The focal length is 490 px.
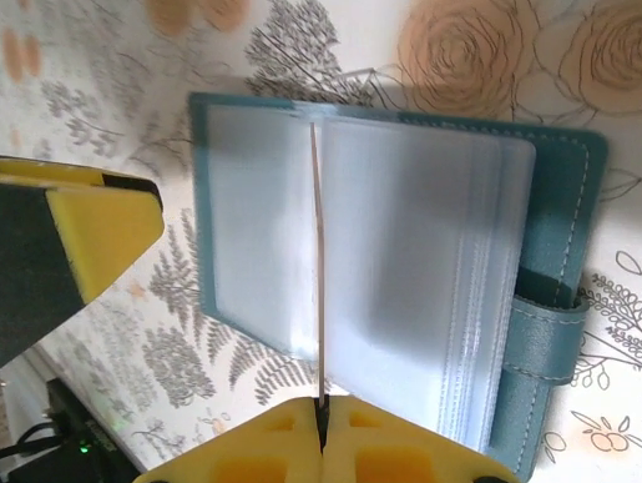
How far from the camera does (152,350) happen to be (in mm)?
306

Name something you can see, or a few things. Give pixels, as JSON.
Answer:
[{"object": "thin tan credit card", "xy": [319, 293]}]

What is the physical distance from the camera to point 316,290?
0.598 feet

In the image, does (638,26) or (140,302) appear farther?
(140,302)

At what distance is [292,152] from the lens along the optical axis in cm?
17.5

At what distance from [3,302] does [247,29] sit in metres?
0.127

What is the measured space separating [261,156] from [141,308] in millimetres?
165

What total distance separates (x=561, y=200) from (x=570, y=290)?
0.023 metres

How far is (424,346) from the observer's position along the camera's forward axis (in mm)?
151

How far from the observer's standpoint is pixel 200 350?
266 millimetres

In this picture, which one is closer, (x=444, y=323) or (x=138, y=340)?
(x=444, y=323)

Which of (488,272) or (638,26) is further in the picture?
(488,272)

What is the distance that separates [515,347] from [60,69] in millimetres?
311

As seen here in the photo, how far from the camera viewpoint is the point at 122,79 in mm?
257

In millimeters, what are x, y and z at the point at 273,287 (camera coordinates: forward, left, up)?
(198, 19, -19)

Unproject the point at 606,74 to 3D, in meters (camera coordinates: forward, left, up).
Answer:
(0.112, -0.066, 0.039)

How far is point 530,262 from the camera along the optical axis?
0.126 meters

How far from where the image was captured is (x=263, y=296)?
0.203 m
